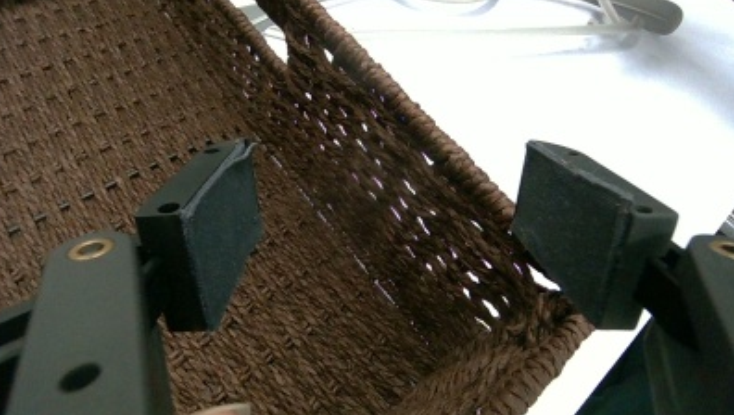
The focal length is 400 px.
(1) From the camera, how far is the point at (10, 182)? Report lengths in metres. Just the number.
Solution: 0.215
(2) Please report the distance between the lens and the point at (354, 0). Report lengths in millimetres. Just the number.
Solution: 344
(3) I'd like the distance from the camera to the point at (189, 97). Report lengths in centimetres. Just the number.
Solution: 26.3
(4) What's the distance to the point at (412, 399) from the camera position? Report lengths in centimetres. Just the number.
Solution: 17.8
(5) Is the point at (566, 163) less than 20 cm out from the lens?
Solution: yes
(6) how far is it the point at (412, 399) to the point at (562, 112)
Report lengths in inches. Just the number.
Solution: 10.1
